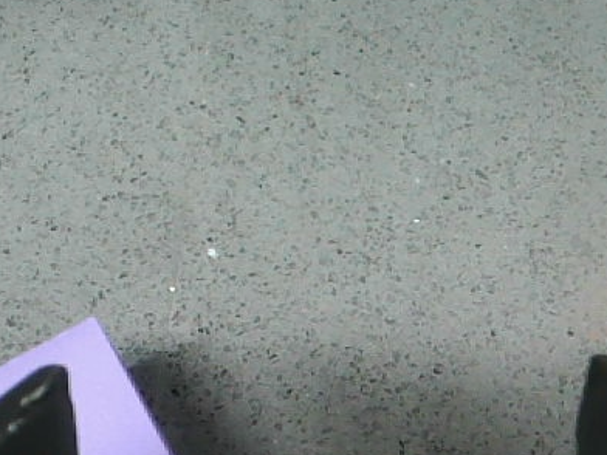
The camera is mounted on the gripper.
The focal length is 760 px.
From the camera's point of view, is the spot at pixel x=254, y=423 or the spot at pixel x=79, y=98 farther away?
The spot at pixel x=79, y=98 lies farther out.
Estimate the camera's range to the spot at pixel x=558, y=324. No need to be exact.
Roughly 30 centimetres.
hey which is further back, the spot at pixel x=361, y=155 or the spot at pixel x=595, y=448
The spot at pixel x=361, y=155, I'd say.
